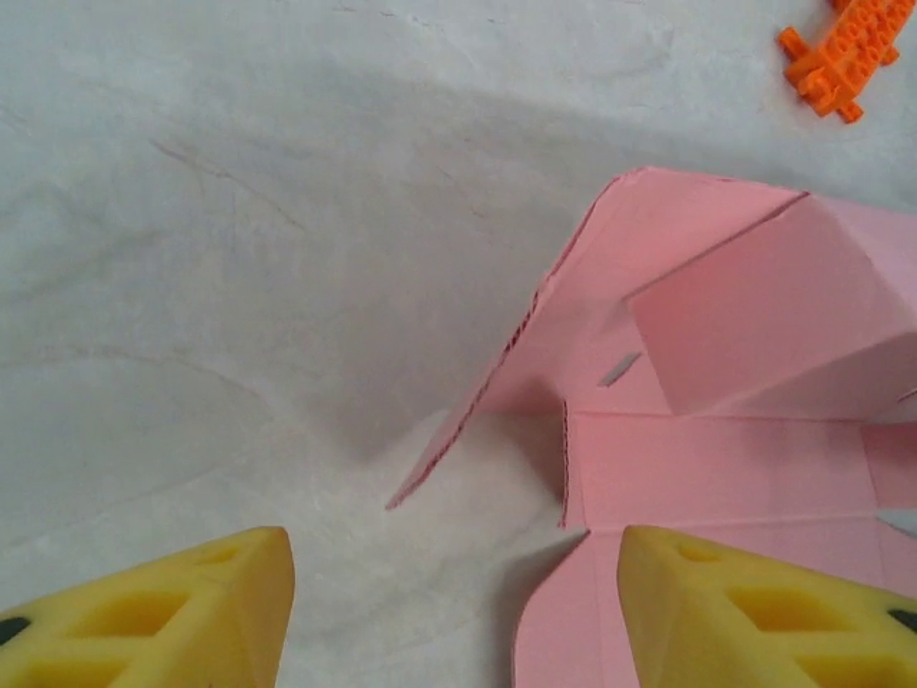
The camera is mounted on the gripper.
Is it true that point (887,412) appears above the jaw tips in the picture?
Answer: Yes.
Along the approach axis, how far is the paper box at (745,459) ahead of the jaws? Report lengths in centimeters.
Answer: The forward distance from the fingertips along the tool axis to the paper box at (745,459) is 10.9 centimeters.
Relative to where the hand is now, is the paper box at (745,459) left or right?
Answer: With the gripper as reference, the paper box at (745,459) sits to the right.
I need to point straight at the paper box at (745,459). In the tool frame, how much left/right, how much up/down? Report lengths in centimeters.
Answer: In the gripper's frame, pointing the fingers straight at the paper box at (745,459) calls for a shift of 11.5 centimeters to the right and 6.4 centimeters down.
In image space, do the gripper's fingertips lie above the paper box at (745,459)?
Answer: No.
